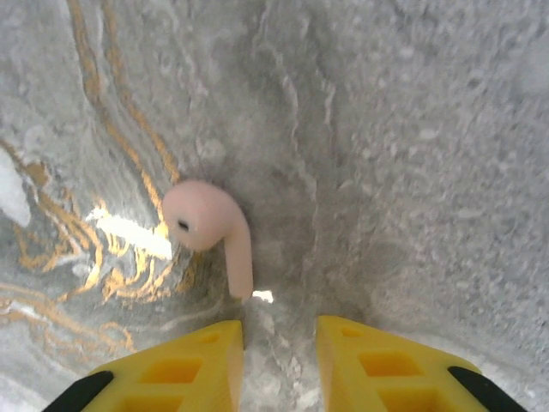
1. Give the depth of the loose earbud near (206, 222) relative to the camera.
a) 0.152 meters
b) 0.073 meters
b) 0.073 meters
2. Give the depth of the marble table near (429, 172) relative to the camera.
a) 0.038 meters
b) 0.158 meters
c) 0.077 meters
c) 0.077 meters
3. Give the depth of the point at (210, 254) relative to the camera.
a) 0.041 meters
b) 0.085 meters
b) 0.085 meters
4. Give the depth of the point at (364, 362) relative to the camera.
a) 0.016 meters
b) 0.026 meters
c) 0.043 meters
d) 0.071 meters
d) 0.071 meters
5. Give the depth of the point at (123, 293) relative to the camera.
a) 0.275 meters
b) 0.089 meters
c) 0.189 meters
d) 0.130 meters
b) 0.089 meters
